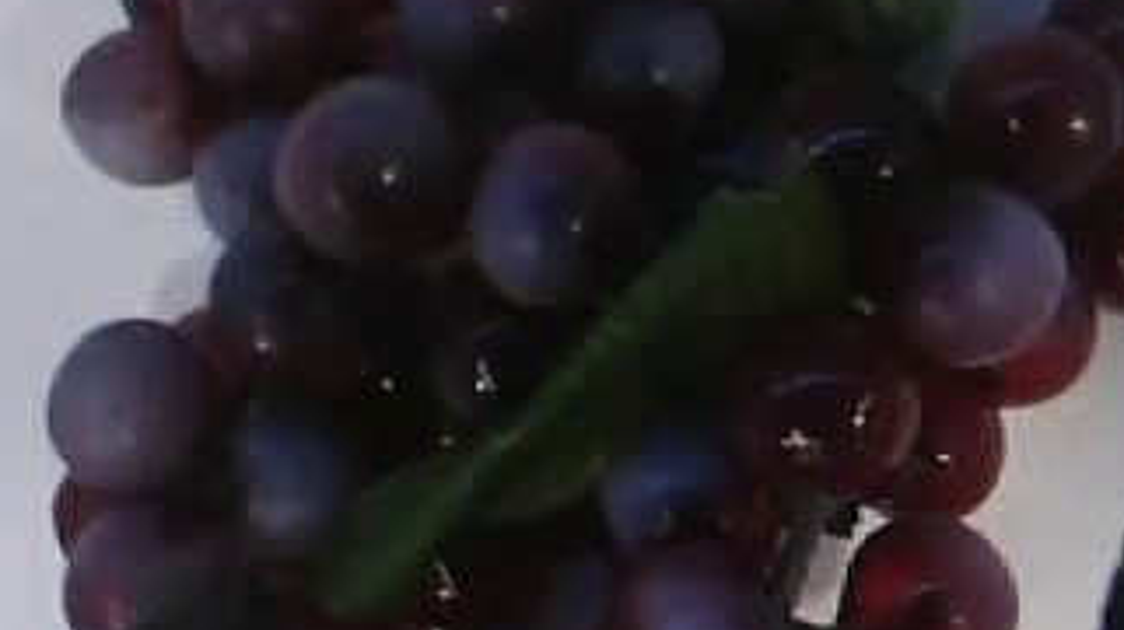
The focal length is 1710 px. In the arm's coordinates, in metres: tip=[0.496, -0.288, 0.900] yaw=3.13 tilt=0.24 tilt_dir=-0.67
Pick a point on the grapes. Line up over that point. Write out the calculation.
Grapes: pixel (632, 358)
Spot straight below the gripper: (763, 377)
Offset right in the picture ≈ -0.012 m
Offset up in the picture ≈ 0.002 m
Picture right, in the arm's axes = (cos(yaw), sin(yaw)) = (cos(3.13), sin(3.13)) = (-1.000, 0.012)
Picture up, in the arm's axes = (-sin(yaw), cos(yaw)) = (-0.012, -1.000)
Move = offset right × picture right + offset up × picture up = -0.012 × (-1.000, 0.012) + 0.002 × (-0.012, -1.000) = (0.012, -0.002) m
Target = tip + move = (0.496, -0.288) + (0.012, -0.002) = (0.508, -0.290) m
Distance to move = √(0.012² + (-0.002)²) = 0.012 m
Lined up to begin with (within 0.02 m)? 0.012 < 0.02, so yes
